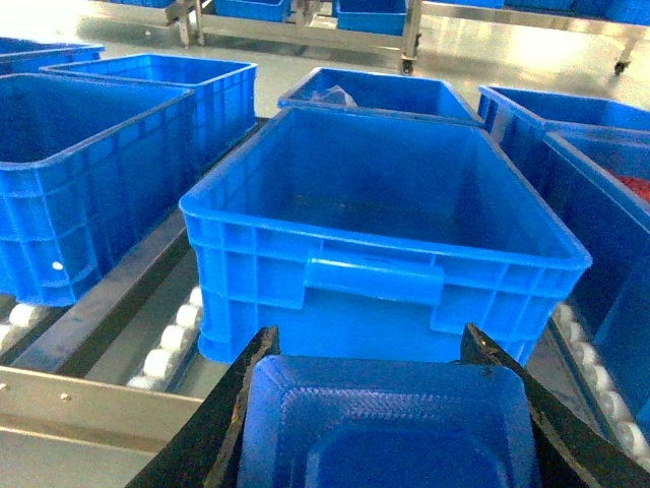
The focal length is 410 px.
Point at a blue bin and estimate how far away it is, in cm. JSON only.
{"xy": [332, 264], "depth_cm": 30.3}
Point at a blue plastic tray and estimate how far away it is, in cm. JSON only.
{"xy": [332, 422], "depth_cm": 6.1}
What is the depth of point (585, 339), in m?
0.481
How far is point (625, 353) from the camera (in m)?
0.413
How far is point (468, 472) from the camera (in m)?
0.059
